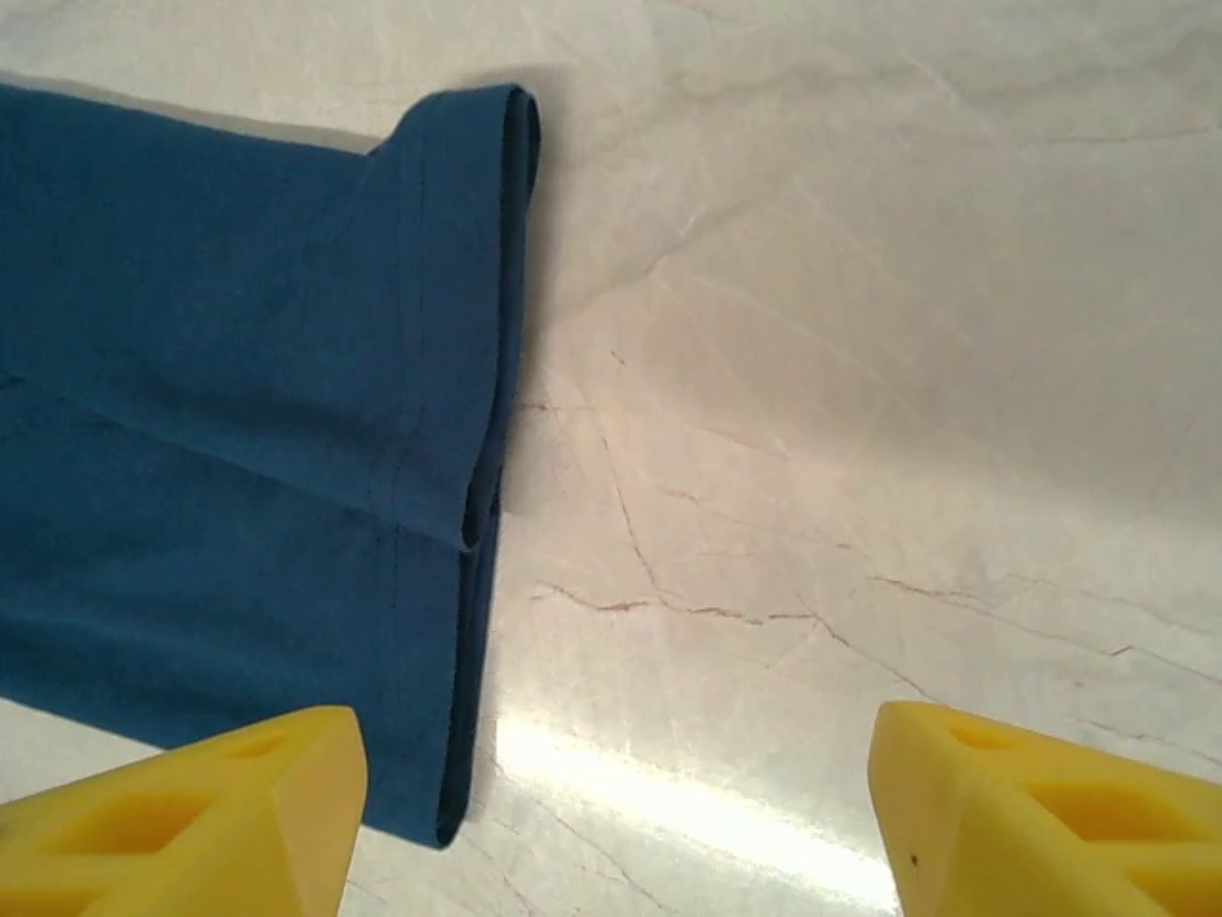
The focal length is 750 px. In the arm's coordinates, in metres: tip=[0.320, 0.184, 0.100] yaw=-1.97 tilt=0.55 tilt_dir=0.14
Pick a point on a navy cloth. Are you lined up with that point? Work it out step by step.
Navy cloth: at (260, 335)
Going straight down, the gripper lands at: (724, 612)
Gap right in the picture ≈ -0.127 m
Gap up in the picture ≈ 0.071 m
Picture right, in the arm's axes = (cos(yaw), sin(yaw)) = (cos(-1.97), sin(-1.97)) = (-0.389, -0.921)
Picture up, in the arm's axes = (-sin(yaw), cos(yaw)) = (0.921, -0.389)
Move = gap right × picture right + gap up × picture up = -0.127 × (-0.389, -0.921) + 0.071 × (0.921, -0.389) = (0.115, 0.089) m
New position = tip + move = (0.320, 0.184) + (0.115, 0.089) = (0.435, 0.273) m
Length of the move = √(0.115² + 0.089²) = 0.145 m
Lined up (within 0.02 m)? 0.145 ≥ 0.02, so no
